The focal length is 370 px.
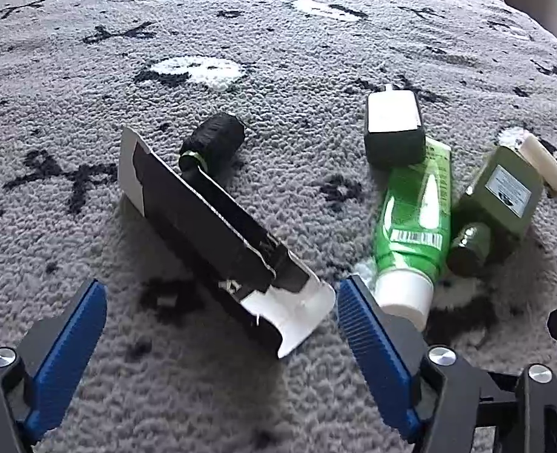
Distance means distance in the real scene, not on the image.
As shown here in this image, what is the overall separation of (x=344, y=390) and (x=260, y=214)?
104 millimetres

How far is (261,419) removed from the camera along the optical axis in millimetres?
136

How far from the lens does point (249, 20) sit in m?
0.369

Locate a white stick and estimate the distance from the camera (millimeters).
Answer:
[542,158], 257 millimeters

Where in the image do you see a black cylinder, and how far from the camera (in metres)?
[212,143], 0.207 metres

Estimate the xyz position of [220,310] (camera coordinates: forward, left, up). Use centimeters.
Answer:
(16.5, 2.6, -3.8)

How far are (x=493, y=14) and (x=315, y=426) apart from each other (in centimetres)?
75.3

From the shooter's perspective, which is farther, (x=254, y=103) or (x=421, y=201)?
(x=254, y=103)

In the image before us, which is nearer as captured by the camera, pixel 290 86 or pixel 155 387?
pixel 155 387

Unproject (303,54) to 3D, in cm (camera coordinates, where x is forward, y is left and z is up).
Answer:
(33.0, -2.7, 16.3)

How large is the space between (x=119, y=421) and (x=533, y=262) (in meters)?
0.251

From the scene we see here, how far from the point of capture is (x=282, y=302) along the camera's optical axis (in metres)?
0.166

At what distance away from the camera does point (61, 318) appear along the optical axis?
8.2 cm

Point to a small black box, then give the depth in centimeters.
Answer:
(393, 125), 22.6 centimeters

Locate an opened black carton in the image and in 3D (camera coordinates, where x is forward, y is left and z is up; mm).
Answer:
(218, 243), at (148, 24, -7)

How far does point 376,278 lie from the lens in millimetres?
189

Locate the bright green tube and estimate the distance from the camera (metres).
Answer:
[411,219], 0.202 metres

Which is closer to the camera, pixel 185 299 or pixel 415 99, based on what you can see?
pixel 185 299

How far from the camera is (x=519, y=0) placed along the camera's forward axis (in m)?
1.223

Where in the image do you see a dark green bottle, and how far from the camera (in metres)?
(496, 198), 0.195 metres

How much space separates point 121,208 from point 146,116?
0.090m

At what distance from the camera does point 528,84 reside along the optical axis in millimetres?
383

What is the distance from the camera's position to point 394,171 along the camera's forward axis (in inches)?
9.22
